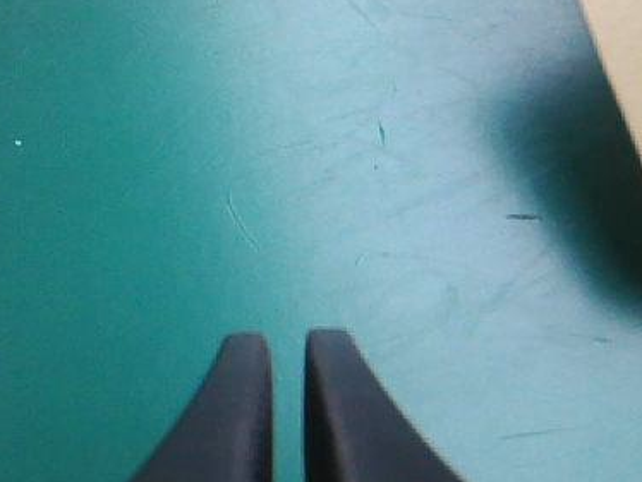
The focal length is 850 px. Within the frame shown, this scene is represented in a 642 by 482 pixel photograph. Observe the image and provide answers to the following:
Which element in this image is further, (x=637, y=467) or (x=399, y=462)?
(x=637, y=467)

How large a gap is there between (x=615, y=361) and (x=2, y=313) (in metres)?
0.182

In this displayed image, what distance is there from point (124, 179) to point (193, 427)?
0.194 metres

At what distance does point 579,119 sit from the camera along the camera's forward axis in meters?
0.272

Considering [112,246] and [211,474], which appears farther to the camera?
[112,246]

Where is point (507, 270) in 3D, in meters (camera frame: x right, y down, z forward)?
(0.055, 0.008, 0.258)

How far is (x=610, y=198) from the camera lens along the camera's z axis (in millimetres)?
263

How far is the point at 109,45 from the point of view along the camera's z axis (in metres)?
0.289

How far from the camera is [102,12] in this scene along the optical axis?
0.964 ft

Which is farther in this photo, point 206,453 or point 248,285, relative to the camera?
point 248,285

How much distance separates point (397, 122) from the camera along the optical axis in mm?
275

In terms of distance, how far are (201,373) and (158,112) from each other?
89 millimetres

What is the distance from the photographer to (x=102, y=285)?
263mm

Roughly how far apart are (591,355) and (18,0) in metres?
0.226

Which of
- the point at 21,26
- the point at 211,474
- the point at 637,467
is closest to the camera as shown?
the point at 211,474

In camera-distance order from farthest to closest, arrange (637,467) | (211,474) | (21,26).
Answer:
(21,26) > (637,467) > (211,474)

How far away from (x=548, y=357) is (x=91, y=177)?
0.497ft

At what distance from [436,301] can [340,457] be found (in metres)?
0.174

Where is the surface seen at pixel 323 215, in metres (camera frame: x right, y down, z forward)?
(0.001, -0.008, 0.266)

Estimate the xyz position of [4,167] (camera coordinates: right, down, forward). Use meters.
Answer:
(-0.105, -0.024, 0.277)

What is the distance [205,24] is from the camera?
29.0cm

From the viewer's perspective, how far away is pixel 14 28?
0.964 feet

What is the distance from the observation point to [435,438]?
0.245 metres
